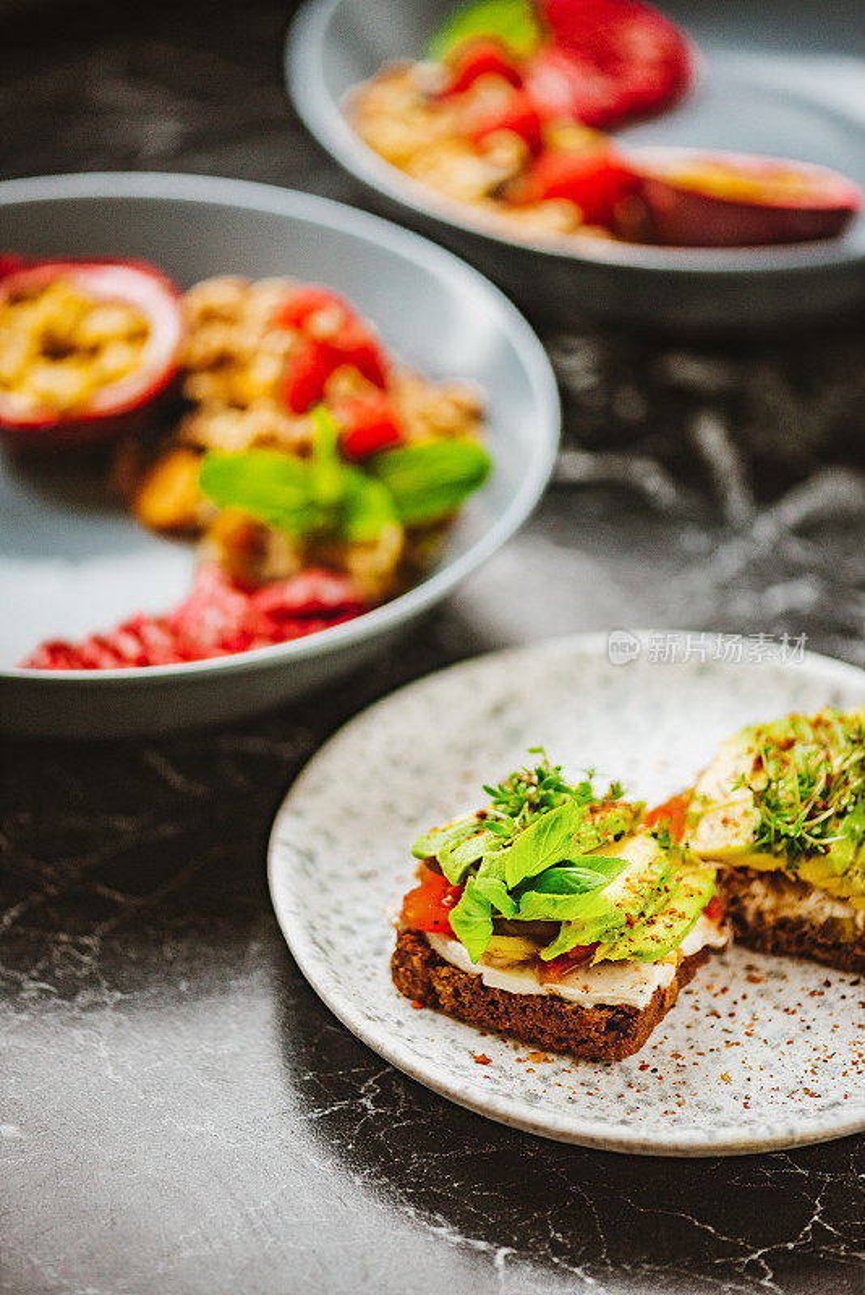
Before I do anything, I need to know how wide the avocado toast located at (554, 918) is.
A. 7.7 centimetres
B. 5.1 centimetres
A.
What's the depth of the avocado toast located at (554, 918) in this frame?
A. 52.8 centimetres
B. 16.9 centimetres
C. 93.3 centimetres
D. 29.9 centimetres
A.
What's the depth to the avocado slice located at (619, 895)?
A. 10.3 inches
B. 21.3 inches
B.
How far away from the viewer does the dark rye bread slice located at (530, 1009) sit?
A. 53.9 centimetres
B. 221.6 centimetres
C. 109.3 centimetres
A.
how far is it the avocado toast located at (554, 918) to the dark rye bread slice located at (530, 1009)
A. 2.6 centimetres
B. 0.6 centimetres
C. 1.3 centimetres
A.
